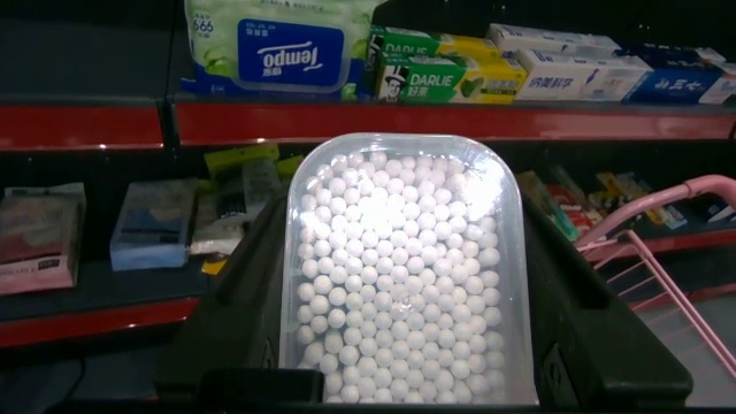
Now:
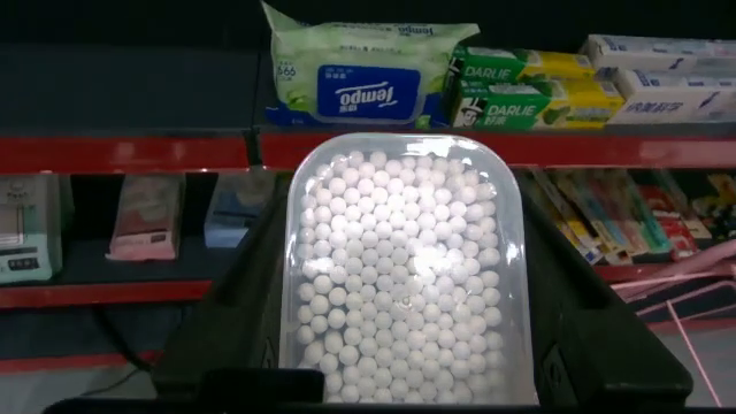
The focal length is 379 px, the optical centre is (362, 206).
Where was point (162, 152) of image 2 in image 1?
[55, 126]
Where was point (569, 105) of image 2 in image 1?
[482, 76]
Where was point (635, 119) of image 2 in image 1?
[537, 94]
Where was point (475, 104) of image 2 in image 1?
[398, 72]
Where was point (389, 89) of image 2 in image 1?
[313, 50]
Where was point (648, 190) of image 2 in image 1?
[552, 188]
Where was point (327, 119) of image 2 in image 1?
[250, 85]
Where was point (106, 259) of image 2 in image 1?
out of view
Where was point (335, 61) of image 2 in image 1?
[256, 16]
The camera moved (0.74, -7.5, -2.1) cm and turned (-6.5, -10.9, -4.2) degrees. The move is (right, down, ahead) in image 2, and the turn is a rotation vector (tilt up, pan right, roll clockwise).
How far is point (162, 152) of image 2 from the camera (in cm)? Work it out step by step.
Match in image 1: (55, 126)
Lens distortion: small
Corrected for the turn = (55, 126) rotated by (6.5, 10.9, 4.2) degrees = (160, 74)
Disparity in y = 74 − 152 = -78 px
Pixels from centre = 74 − 206 = -132 px
Depth = (focal length × move down − pixels from centre × move ahead) ÷ disparity = (379 × (-7.5) − (-132) × (-2.1)) ÷ (-78) = (-2842.5 − 277.2) ÷ (-78) = -3119.7 ÷ (-78) = 40.0 cm
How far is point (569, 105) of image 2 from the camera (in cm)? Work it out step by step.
Match in image 1: (482, 76)
Lens distortion: small
Corrected for the turn = (482, 76) rotated by (6.5, 10.9, 4.2) degrees = (589, 25)
Disparity in y = 25 − 105 = -80 px
Pixels from centre = 25 − 206 = -181 px
Depth = (focal length × move down − pixels from centre × move ahead) ÷ disparity = (379 × (-7.5) − (-181) × (-2.1)) ÷ (-80) = (-2842.5 − 380.1) ÷ (-80) = -3222.6 ÷ (-80) = 40.3 cm
